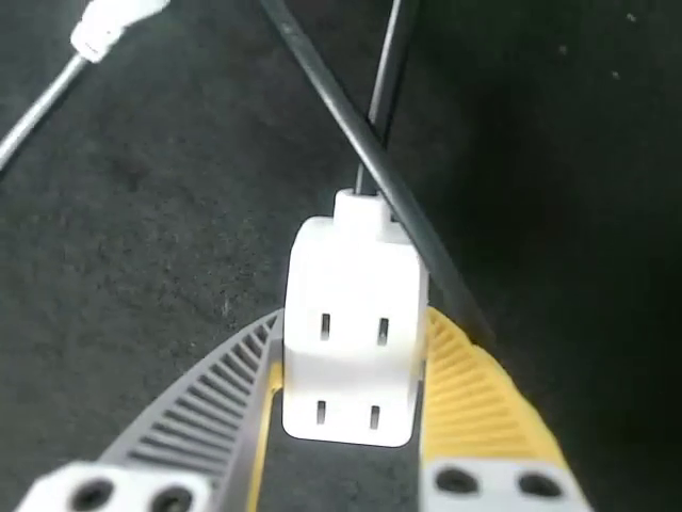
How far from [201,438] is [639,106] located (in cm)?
12.5

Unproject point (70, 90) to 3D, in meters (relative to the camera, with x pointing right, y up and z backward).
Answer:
(-0.079, 0.049, -0.149)

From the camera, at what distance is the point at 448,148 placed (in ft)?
0.428

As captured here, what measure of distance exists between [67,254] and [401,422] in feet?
0.392

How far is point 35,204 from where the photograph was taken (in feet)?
0.519

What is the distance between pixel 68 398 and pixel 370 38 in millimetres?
152

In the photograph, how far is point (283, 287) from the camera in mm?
145

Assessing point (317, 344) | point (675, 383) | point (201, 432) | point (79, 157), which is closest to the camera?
point (201, 432)

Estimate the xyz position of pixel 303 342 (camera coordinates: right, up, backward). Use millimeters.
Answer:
(-6, -19, -103)

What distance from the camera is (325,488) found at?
152 mm

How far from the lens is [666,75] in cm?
11.8

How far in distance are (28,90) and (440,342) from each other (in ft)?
0.479

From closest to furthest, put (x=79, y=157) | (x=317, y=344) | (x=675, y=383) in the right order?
1. (x=317, y=344)
2. (x=675, y=383)
3. (x=79, y=157)

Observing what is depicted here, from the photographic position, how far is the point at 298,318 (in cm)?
10.2

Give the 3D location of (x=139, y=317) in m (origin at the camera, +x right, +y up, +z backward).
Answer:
(-0.061, -0.021, -0.157)

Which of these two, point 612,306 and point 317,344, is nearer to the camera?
point 317,344

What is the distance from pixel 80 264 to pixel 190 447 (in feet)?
0.334

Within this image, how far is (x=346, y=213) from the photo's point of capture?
10.2 centimetres

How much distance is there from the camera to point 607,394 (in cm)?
13.2

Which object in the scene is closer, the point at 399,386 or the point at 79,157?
the point at 399,386

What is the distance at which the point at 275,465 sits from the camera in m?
0.155
